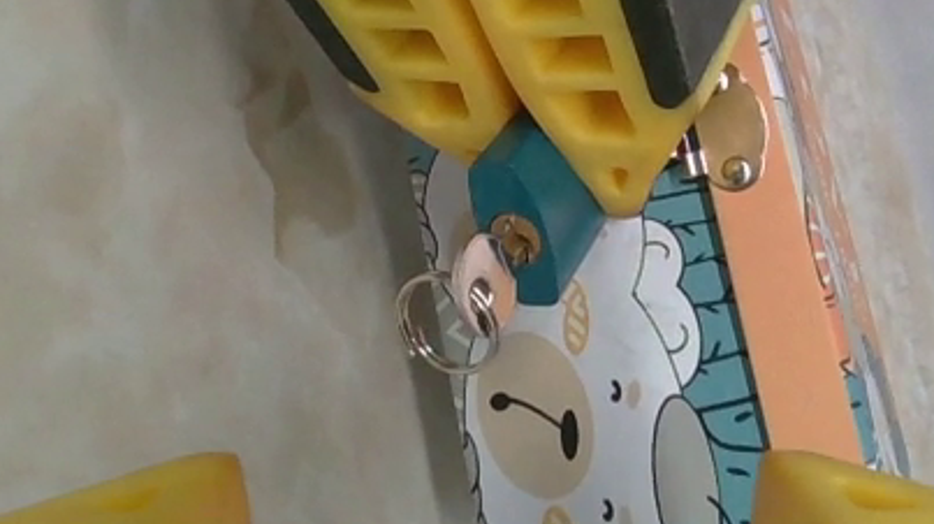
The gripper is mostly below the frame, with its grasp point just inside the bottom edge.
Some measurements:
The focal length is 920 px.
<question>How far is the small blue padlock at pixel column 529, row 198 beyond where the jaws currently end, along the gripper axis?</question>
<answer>The remaining forward travel before the fingers are even with the small blue padlock at pixel column 529, row 198 is 4.3 cm.</answer>
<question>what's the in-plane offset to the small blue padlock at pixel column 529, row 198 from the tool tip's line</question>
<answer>Before approaching the small blue padlock at pixel column 529, row 198, the arm must first move 0.4 cm right and 1.2 cm up.</answer>
